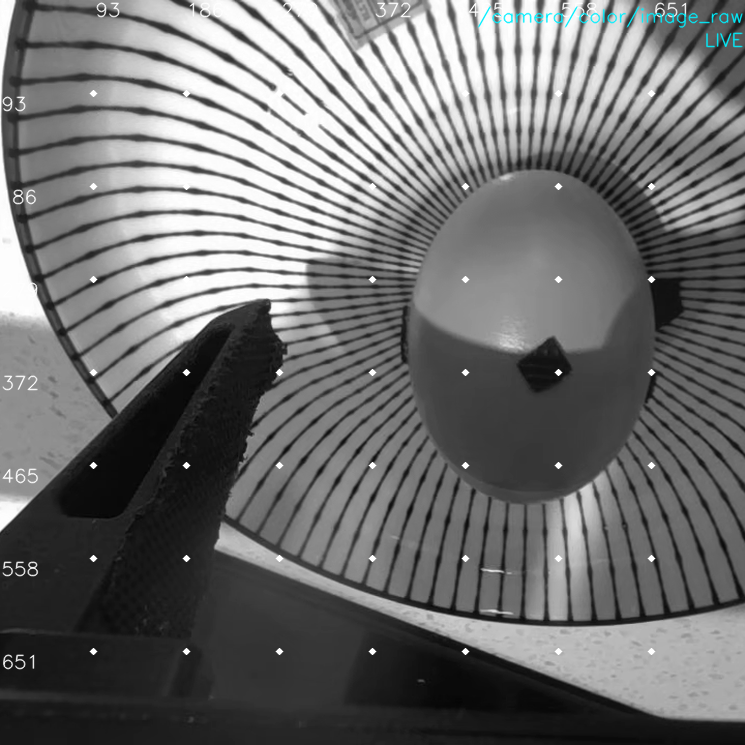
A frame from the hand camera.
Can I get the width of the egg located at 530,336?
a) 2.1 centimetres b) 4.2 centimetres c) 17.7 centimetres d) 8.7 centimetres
b) 4.2 centimetres
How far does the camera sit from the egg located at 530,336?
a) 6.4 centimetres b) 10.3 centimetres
b) 10.3 centimetres
